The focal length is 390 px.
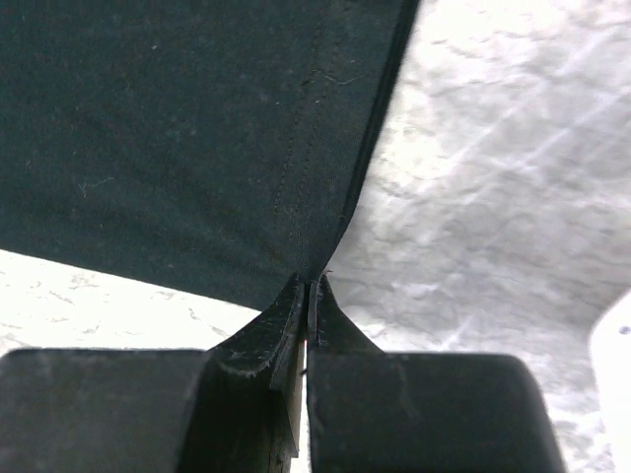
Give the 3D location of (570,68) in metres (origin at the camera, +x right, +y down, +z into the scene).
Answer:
(0.073, -0.049, 0.114)

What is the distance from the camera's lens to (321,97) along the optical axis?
0.125 m

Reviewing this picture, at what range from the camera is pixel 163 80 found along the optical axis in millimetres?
129

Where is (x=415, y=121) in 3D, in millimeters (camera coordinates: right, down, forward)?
(30, -37, 126)

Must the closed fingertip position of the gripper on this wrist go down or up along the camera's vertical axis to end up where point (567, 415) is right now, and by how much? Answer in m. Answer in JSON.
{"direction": "down", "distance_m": 0.064}

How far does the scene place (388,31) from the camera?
0.375 ft

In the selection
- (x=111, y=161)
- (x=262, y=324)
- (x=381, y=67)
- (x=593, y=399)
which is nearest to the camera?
(x=262, y=324)

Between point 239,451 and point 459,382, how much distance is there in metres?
0.031

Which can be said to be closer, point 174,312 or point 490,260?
point 490,260

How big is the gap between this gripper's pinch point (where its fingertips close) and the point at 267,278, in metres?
0.019

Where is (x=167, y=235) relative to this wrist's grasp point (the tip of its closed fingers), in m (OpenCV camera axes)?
(-0.057, -0.018, 0.005)

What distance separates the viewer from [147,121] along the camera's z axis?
13.6 centimetres

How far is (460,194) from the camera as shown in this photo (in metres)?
0.135

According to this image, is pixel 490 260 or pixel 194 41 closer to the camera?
pixel 194 41

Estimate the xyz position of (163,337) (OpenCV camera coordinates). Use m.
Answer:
(-0.075, 0.049, 0.181)

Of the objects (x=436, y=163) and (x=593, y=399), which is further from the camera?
(x=593, y=399)

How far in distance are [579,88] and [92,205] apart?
0.176 m

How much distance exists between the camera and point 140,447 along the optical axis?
29 mm

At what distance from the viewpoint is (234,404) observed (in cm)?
4.5

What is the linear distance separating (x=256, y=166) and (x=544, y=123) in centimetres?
9.6

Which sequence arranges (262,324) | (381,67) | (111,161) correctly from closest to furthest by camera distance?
(262,324) < (381,67) < (111,161)

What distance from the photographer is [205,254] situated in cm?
15.5

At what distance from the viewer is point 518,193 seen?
133mm

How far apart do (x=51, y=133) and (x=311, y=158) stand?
0.316ft

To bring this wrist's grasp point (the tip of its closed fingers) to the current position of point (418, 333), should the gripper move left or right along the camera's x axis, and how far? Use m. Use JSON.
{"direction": "right", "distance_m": 0.046}

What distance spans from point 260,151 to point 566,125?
0.327 ft

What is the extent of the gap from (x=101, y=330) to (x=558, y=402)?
21.5 cm
